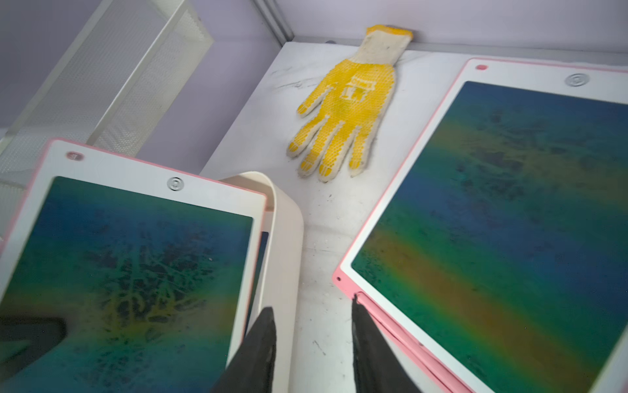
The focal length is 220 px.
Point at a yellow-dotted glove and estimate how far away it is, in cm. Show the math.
Location: (354, 92)
Edge pixels: (318, 172), (373, 26)
Apparent span = sqrt((373 - 318)^2 + (172 - 26)^2) = 156 px
Physical span: about 22.8 cm
Distance from the camera = focal length * physical span / apparent span = 220 * 22.8 / 156 = 32.2 cm
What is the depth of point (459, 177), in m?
0.220
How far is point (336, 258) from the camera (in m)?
0.253
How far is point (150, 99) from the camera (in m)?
0.285
